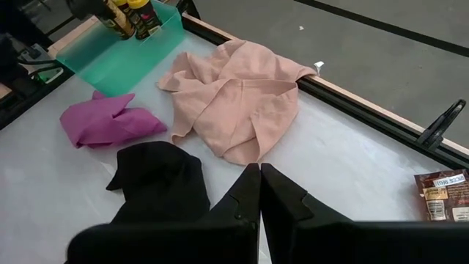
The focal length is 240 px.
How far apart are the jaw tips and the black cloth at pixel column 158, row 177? 0.292 meters
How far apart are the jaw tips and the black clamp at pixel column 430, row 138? 0.349 meters
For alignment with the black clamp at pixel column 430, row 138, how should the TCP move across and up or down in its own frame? 0.263 meters right, then 0.071 meters down
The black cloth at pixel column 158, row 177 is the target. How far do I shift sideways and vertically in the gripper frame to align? 0.134 meters left, then 0.136 meters down
